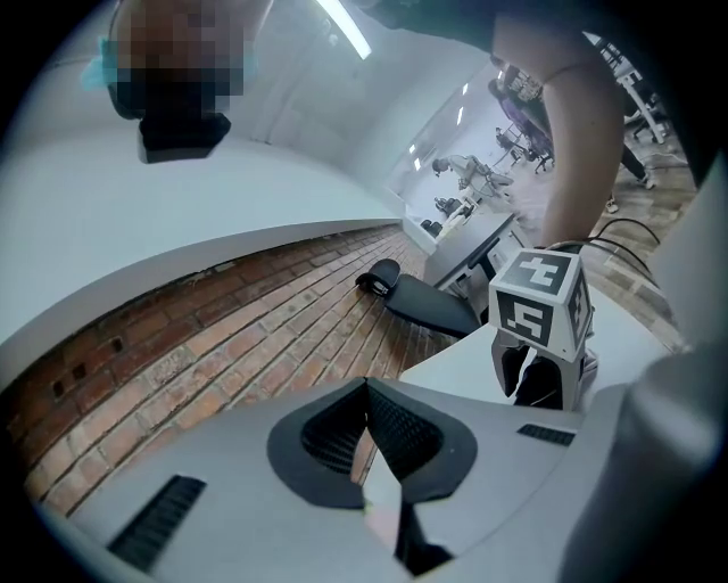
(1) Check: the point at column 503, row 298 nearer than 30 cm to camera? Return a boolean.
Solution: True
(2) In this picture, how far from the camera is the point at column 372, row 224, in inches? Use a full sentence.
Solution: From where the picture was taken, the point at column 372, row 224 is about 60.5 in away.
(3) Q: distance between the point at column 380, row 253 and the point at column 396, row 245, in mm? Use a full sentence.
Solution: Measured in 3D, the distance from the point at column 380, row 253 to the point at column 396, row 245 is 581 mm.
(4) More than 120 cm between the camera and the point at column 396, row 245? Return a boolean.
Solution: True
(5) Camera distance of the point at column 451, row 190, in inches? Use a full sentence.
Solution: The range from the camera to the point at column 451, row 190 is 153.4 in.
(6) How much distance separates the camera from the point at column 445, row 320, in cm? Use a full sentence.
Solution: From the lens, the point at column 445, row 320 is about 63.4 cm away.
